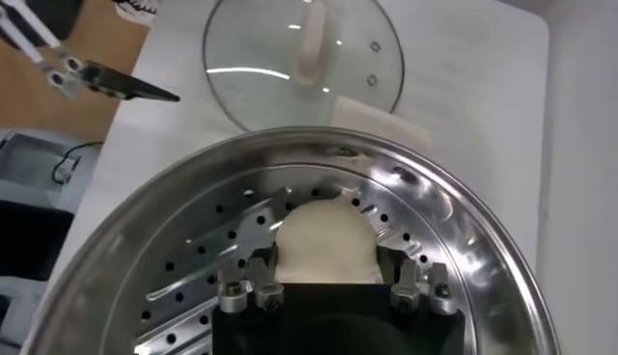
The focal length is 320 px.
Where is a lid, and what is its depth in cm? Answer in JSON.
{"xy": [273, 83], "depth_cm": 43.2}
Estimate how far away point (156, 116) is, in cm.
40.4
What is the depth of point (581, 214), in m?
0.404
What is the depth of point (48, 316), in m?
0.156
